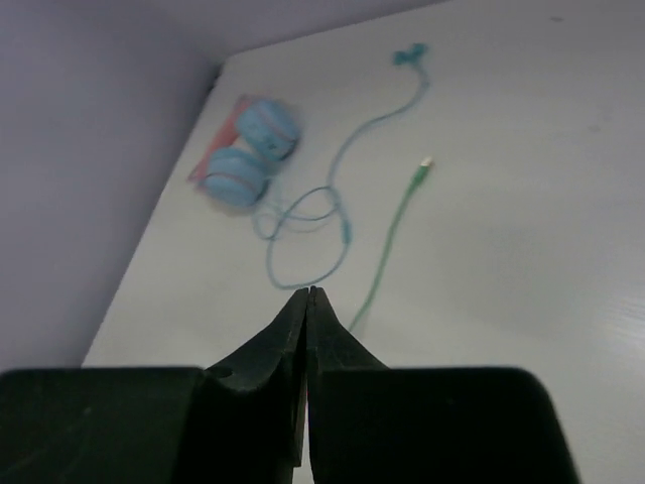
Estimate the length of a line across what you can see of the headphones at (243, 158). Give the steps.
Physical span ≈ 14.9 cm
Edge pixels: (218, 198), (280, 103)
Apparent span = sqrt((280 - 218)^2 + (198 - 103)^2) = 113 px
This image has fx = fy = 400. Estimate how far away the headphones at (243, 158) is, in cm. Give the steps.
Distance = focal length * physical span / apparent span = 400 * 14.9 / 113 = 52.7 cm
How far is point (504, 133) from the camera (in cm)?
37.4
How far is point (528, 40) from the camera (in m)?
0.396
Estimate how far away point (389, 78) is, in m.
0.493
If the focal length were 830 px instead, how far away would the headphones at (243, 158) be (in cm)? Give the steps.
Distance = focal length * physical span / apparent span = 830 * 14.9 / 113 = 109.4 cm
